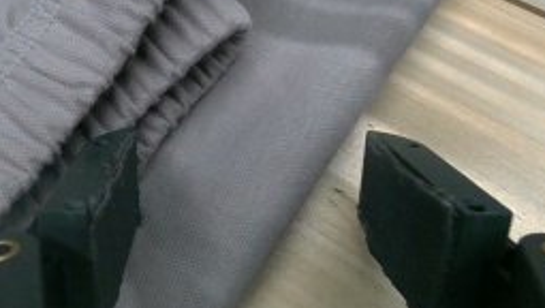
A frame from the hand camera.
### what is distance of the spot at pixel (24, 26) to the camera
3.7in

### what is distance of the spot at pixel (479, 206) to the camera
2.8in

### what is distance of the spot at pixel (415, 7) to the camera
4.9in

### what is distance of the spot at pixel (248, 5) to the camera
4.9in

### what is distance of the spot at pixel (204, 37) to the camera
4.1in

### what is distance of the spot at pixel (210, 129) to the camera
4.4in

